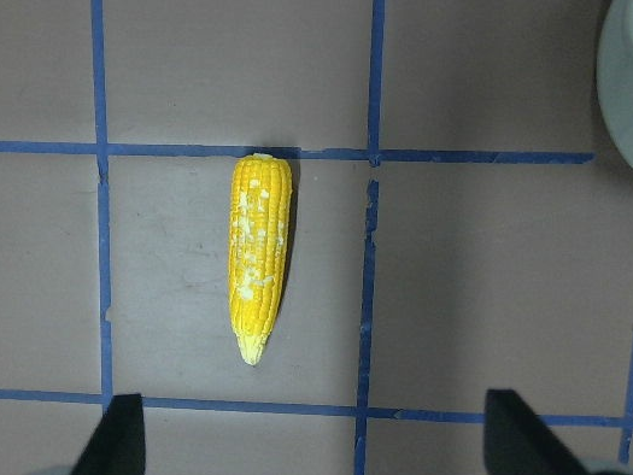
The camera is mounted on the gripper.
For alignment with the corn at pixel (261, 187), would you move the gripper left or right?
Left
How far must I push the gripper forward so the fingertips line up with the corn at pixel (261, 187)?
0.290 m
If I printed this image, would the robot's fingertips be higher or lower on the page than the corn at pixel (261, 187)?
Lower
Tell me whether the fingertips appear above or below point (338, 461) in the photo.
Above
